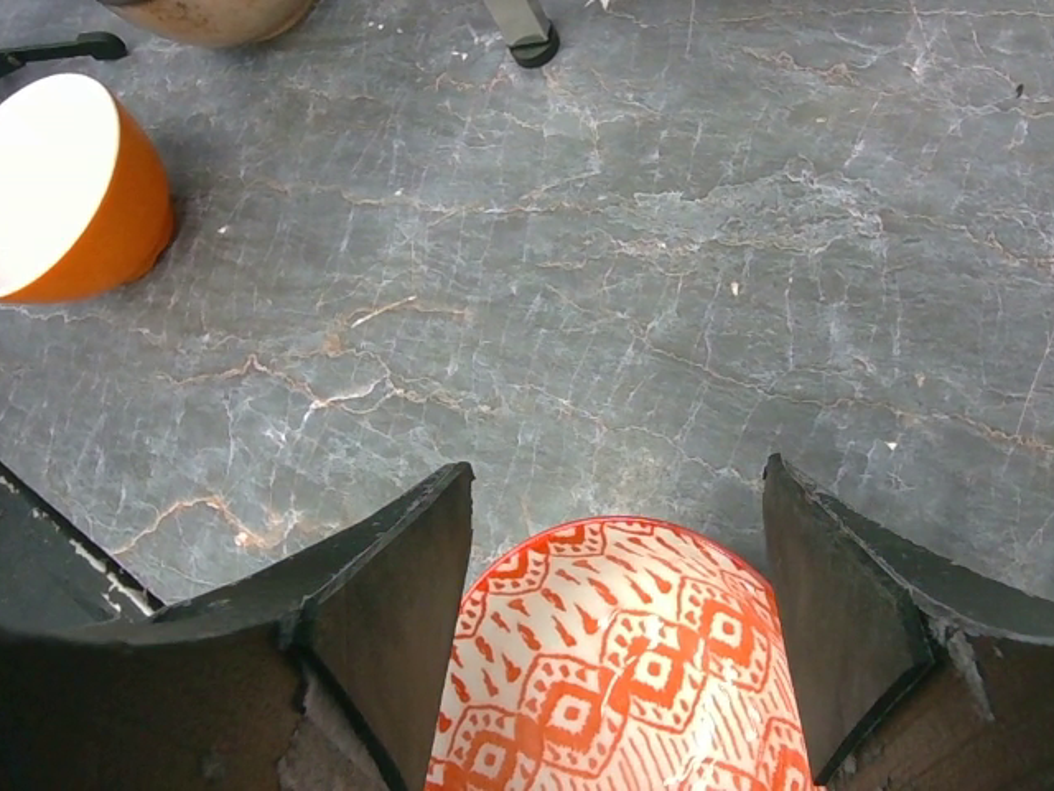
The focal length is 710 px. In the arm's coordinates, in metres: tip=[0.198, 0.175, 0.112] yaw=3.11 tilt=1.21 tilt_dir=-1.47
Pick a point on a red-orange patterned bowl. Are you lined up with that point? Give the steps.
Red-orange patterned bowl: at (620, 684)
Spot straight below the gripper: (714, 531)
Error right in the image: about -0.031 m
Error up in the image: about -0.049 m
Image right, in the arm's axes = (cos(yaw), sin(yaw)) = (cos(3.11), sin(3.11)) = (-1.000, 0.032)
Image up, in the arm's axes = (-sin(yaw), cos(yaw)) = (-0.032, -1.000)
Move = error right * image right + error up * image up = -0.031 * (-1.000, 0.032) + (-0.049) * (-0.032, -1.000) = (0.033, 0.048) m
New position = tip + move = (0.198, 0.175) + (0.033, 0.048) = (0.231, 0.223) m
Length of the move = sqrt(0.033^2 + 0.048^2) = 0.058 m
Lined up (within 0.02 m)? 0.058 >= 0.02, so no
